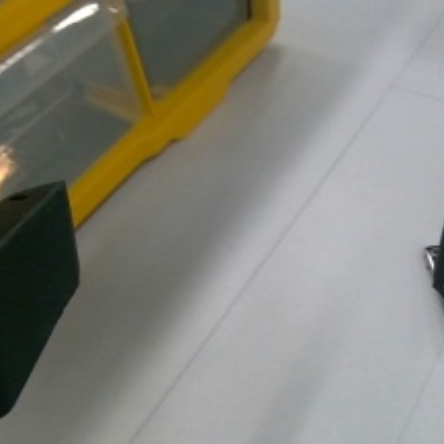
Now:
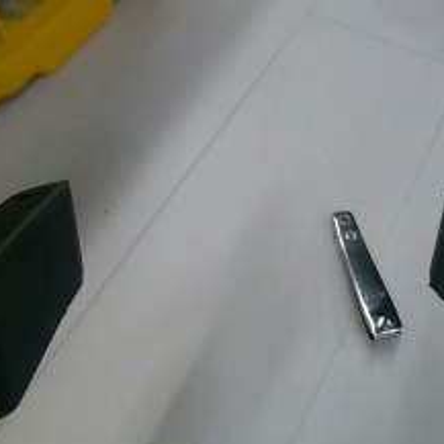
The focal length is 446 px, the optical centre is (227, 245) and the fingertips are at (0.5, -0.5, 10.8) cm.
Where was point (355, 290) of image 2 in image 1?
out of view
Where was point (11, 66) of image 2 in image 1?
[157, 134]
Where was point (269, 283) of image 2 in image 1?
[371, 304]
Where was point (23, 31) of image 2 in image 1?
[167, 107]
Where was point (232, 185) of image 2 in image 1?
[335, 224]
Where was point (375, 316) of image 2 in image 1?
out of view
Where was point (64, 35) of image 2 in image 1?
[195, 110]
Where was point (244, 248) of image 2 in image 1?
[348, 275]
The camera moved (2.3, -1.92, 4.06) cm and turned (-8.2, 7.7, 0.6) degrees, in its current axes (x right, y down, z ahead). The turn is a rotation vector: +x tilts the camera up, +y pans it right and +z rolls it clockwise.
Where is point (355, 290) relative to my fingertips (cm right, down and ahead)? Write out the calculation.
Match in image 1: out of view, so can't triangulate
Depth: about 17.4 cm
Right of the camera = (x - centre x) * depth / focal length = (355 - 227) * 17.4 / 446 = 5.0 cm
Down from the camera = (y - centre y) * depth / focal length = (290 - 245) * 17.4 / 446 = 1.8 cm
Offset = (right, down, depth) - fingertips = (5.0, 1.8, 17.4) - (0.5, -0.5, 10.8) = (4.5, 2.3, 6.6) cm
Between the fingers? no
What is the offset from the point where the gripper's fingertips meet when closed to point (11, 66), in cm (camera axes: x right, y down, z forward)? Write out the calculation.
Match in image 1: (157, 134)
Lens distortion: small
Corrected for the turn = (157, 134) rotated by (8.2, -7.7, -0.6) degrees = (87, 59)
Disparity in x = 87 - 11 = 76 px
Pixels from centre = 87 - 227 = -140 px
Depth = (focal length * move right - pixels from centre * move ahead) / disparity = (446 * 2.3 - (-140) * 4.06) / 76 = (1025.8 - (-568.4)) / 76 = 1594.2 / 76 = 21.0 cm
Right of the camera: about -10.3 cm
Down from the camera: about -8.6 cm
Offset = (right, down, depth) - fingertips = (-10.3, -8.6, 21.0) - (0.5, -0.5, 10.8) = (-10.8, -8.1, 10.2) cm
Between the fingers? no
